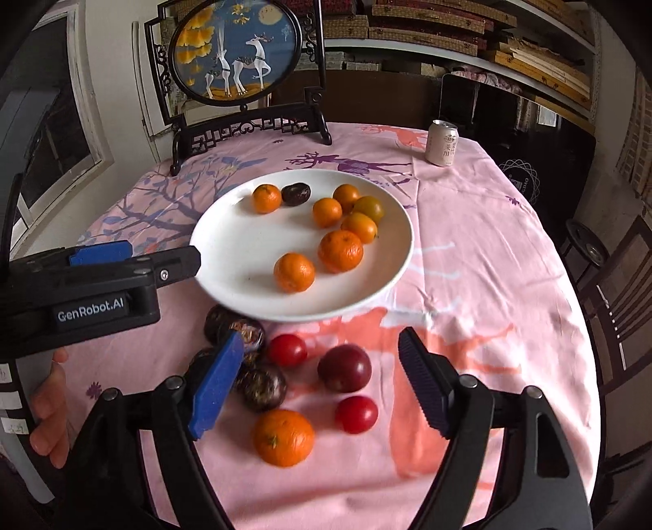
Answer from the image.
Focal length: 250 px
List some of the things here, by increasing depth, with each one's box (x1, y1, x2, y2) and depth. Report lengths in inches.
- red cherry tomato: [335, 395, 379, 434]; 5.9 in
- dark purple grape: [317, 344, 372, 393]; 6.5 in
- dark wrinkled fruit: [238, 363, 287, 412]; 6.6 in
- red cherry tomato: [267, 334, 308, 367]; 7.4 in
- dark wrinkled fruit: [204, 305, 265, 364]; 8.2 in
- yellow-orange tomato: [341, 212, 377, 244]; 10.4 in
- yellow-orange tomato: [353, 196, 385, 225]; 11.2 in
- yellow-orange tomato: [313, 198, 342, 228]; 11.4 in
- white plate: [190, 169, 414, 322]; 11.5 in
- yellow-orange tomato: [333, 184, 360, 214]; 12.0 in
- yellow-orange tomato: [251, 184, 282, 214]; 12.3 in
- dark wrinkled fruit: [281, 183, 311, 207]; 12.9 in
- white beverage can: [425, 120, 459, 166]; 15.9 in

